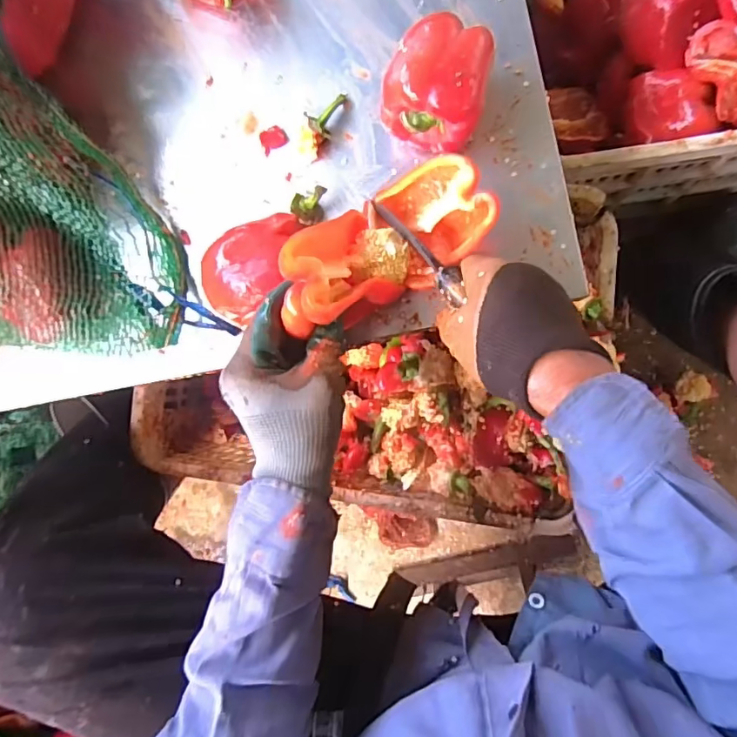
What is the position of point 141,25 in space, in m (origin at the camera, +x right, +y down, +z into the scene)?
(-0.228, -0.347, 0.505)

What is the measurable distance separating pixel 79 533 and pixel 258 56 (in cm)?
45.7

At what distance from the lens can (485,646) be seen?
16.40 inches

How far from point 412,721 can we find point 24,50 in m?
0.653

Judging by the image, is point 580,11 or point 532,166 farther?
point 580,11

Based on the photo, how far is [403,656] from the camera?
0.441 metres

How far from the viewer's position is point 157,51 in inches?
19.73

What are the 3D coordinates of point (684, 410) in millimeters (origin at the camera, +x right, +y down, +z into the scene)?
(454, 58, 731)

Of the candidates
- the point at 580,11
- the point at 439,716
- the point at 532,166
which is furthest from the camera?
the point at 580,11

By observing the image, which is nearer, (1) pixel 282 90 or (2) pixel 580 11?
(1) pixel 282 90

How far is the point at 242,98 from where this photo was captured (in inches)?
19.09

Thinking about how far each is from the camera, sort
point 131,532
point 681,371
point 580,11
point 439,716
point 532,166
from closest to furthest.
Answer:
point 439,716
point 532,166
point 131,532
point 580,11
point 681,371

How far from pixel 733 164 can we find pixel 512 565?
2.007 ft

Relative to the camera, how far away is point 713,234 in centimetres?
64.4

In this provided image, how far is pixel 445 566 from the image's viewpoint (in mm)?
815

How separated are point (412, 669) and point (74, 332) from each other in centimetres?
41.0

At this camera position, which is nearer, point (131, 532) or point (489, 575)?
point (131, 532)

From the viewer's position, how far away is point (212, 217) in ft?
1.599

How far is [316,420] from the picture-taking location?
37.2 centimetres

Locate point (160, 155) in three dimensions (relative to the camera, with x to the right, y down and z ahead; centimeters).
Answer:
(-20.6, -21.4, 50.8)

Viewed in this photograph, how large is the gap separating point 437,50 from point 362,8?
137 mm

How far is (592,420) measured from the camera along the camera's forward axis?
295mm

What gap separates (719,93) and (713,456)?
51.0 centimetres
